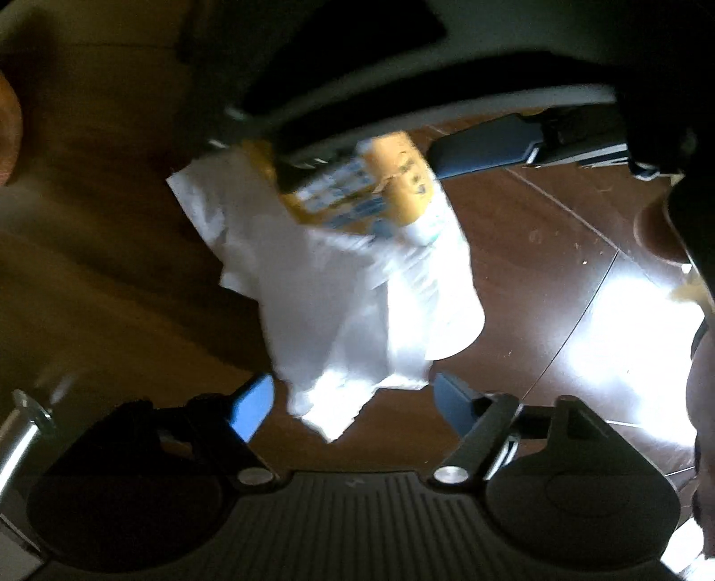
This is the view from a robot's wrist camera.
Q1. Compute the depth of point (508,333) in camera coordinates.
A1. about 7.4 inches

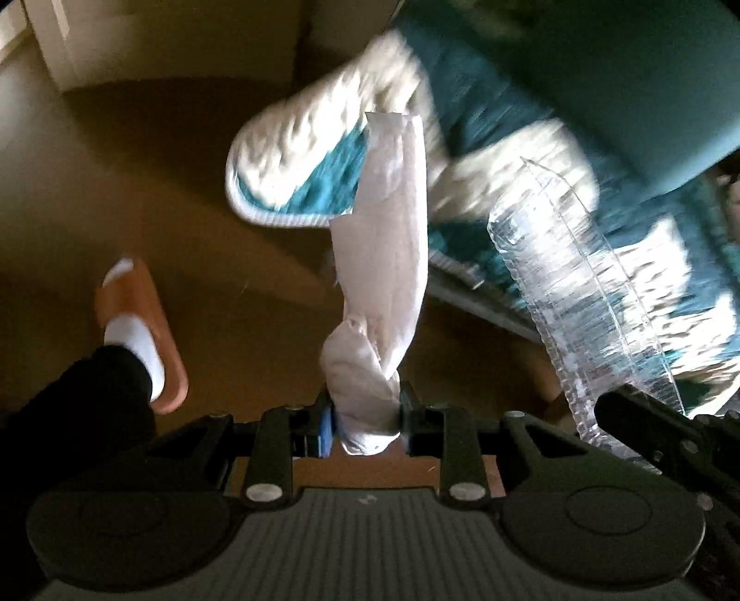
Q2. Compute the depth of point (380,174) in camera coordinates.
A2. about 5.0 inches

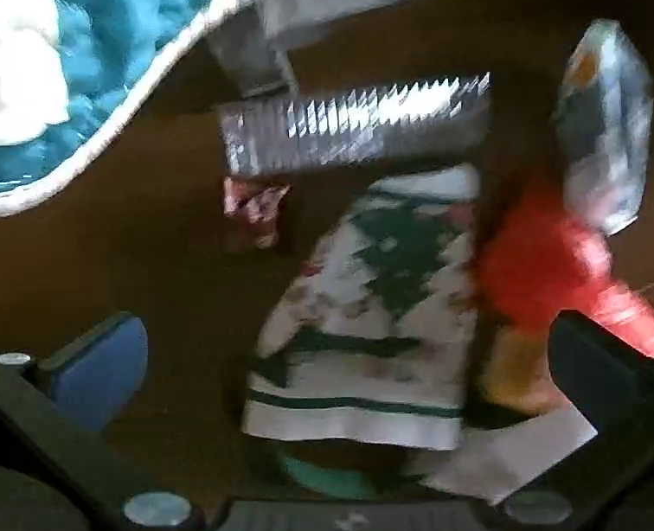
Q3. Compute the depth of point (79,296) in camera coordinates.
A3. about 16.8 inches

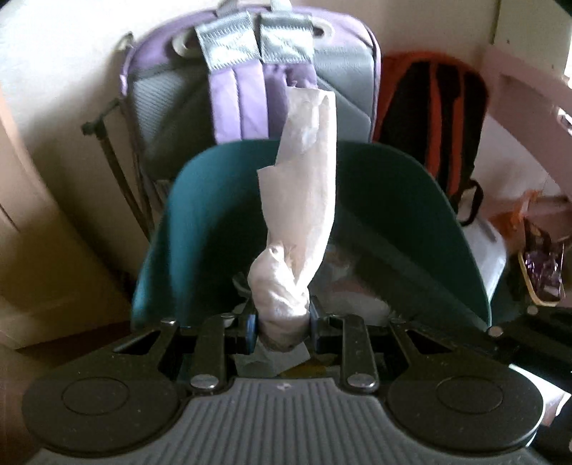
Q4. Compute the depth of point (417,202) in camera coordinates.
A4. about 8.9 inches

